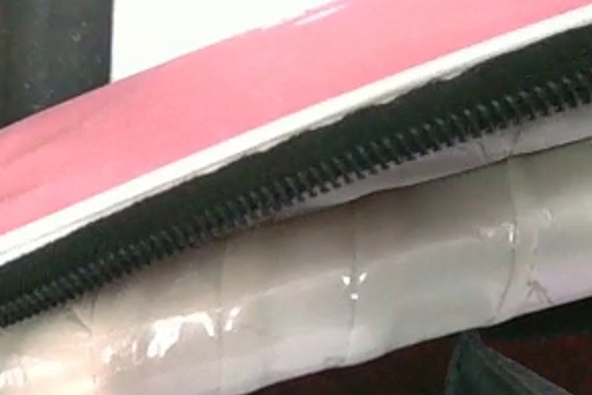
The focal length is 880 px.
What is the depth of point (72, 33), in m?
0.210
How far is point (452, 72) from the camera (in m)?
0.103
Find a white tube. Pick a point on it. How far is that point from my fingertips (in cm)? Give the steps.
Where the fingertips would meet: at (195, 361), depth ≈ 14.9 cm
White tube: at (576, 220), depth ≈ 12.5 cm
Forward = object depth − fingertip depth = 12.5 − 14.9 = -2.4 cm
Right of the fingertips ≈ 5.5 cm
Down from the fingertips ≈ -2.3 cm
Distance = √(forward² + right² + down²) = √((-2.4)² + 5.5² + (-2.3)²) = 6.4 cm
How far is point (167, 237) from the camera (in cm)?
11.3
